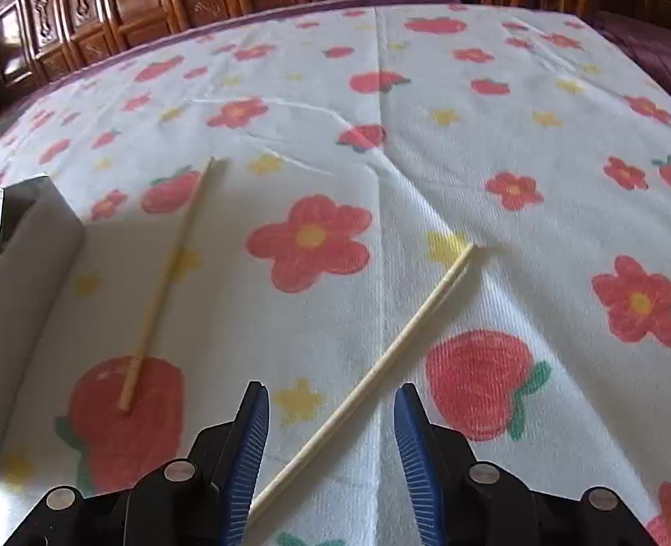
Guess how far the surface at (606, 12) is from the lens.
=> 0.800 m
Guess how far the surface at (252, 433) is from the lens.
=> 0.096 m
Guess how far the surface at (90, 103) is from the lens.
=> 0.472 m
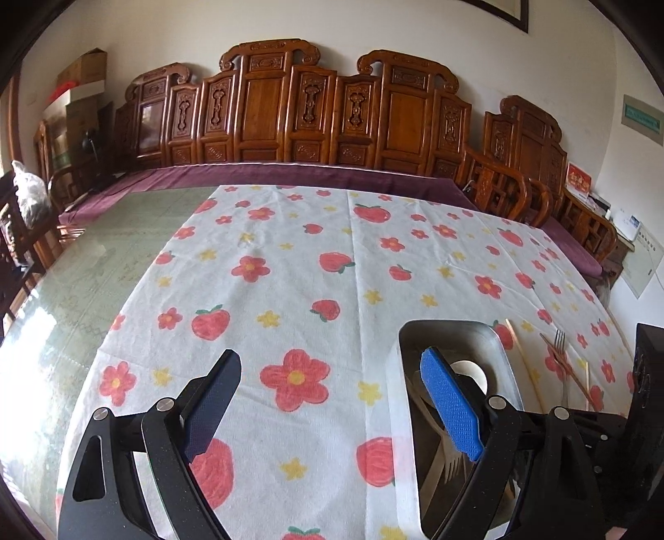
Guess how far the tray at (501, 355) is from the lens.
=> 0.217 m
Guess how far the surface at (231, 150) is from the lens.
=> 1.099 m
Guess how far the surface at (180, 128) is from the lens.
=> 1.018 m
